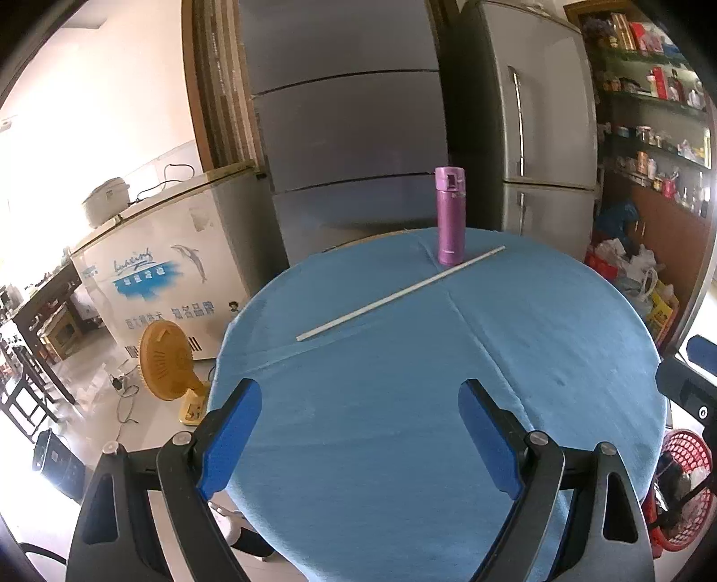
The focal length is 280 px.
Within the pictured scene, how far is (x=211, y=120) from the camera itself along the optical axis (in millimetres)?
1184

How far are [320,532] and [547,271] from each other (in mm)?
665

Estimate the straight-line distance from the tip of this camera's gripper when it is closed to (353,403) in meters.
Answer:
0.231

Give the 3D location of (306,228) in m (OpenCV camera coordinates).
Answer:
(-0.168, -0.257, 0.870)

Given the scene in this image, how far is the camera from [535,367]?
0.334 metres

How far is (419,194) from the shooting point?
0.816 metres

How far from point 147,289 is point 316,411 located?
117.8cm

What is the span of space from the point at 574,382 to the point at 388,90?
83.8cm

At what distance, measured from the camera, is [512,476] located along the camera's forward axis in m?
0.061

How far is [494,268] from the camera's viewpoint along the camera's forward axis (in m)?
0.572

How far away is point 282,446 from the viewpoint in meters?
0.299

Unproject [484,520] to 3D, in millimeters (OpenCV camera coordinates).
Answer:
(126, 213, 189)

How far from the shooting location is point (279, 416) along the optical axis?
0.337 m

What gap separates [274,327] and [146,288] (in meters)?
0.989

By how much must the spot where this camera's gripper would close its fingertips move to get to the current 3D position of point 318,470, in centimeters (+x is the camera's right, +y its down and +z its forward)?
(-4.3, 15.0, 13.9)

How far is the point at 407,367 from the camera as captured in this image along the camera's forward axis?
0.381m

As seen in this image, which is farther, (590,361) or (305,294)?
(305,294)

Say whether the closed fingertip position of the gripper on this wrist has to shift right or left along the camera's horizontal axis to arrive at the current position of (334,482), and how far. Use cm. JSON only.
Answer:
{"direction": "left", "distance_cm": 2.5}

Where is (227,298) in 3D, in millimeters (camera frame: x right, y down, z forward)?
(-547, -33, 1074)

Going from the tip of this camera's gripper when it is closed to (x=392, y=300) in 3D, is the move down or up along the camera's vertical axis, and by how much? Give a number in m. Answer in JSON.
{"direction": "up", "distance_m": 0.047}

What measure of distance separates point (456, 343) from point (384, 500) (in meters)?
0.258

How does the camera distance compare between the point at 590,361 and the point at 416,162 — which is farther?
the point at 416,162

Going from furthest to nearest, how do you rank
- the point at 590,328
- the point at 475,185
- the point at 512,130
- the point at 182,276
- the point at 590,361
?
the point at 475,185 > the point at 182,276 > the point at 512,130 > the point at 590,328 > the point at 590,361

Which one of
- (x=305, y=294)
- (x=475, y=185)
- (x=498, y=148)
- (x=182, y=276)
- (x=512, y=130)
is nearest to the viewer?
(x=305, y=294)

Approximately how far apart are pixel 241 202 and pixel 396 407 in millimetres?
1066

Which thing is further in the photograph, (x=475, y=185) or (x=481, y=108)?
(x=475, y=185)

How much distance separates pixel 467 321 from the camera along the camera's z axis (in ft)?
1.452
